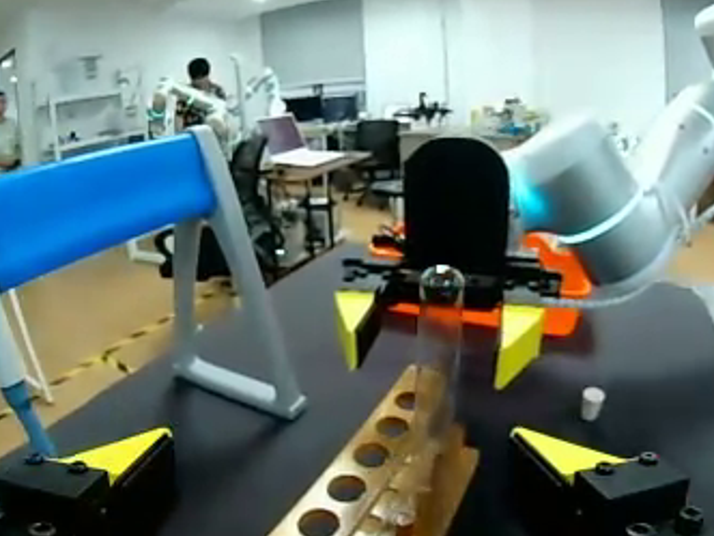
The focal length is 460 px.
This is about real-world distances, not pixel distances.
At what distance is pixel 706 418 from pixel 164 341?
7.229ft

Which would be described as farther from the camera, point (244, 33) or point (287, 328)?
point (244, 33)

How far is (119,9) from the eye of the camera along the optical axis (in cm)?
402.7

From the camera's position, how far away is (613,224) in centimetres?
35.0

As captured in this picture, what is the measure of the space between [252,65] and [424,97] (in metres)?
2.866

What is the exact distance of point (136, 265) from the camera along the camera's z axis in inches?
124.68

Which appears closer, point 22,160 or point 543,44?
point 22,160

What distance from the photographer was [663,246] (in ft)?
1.178

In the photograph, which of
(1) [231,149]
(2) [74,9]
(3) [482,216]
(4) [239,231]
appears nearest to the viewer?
(3) [482,216]

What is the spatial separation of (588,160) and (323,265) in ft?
1.749

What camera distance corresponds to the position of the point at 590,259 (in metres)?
0.377

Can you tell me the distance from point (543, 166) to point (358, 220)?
341.8cm

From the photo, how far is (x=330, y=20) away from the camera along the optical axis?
5450 millimetres

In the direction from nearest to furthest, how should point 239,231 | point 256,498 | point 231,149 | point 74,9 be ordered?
point 256,498 → point 239,231 → point 231,149 → point 74,9

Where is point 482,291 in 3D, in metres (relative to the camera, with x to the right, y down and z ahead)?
(0.076, 0.014, 0.270)

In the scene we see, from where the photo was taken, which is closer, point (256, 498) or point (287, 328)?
point (256, 498)

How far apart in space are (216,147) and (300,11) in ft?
20.418

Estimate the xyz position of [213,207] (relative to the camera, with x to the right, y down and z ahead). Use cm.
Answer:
(-12.0, -5.1, 36.8)

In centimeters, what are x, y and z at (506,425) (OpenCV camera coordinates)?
(14.2, 14.8, 39.8)

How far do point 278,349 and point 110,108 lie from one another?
16.122 feet

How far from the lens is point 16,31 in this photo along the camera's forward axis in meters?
3.309

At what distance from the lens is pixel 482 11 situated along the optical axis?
4.426 metres

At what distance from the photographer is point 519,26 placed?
170.39 inches
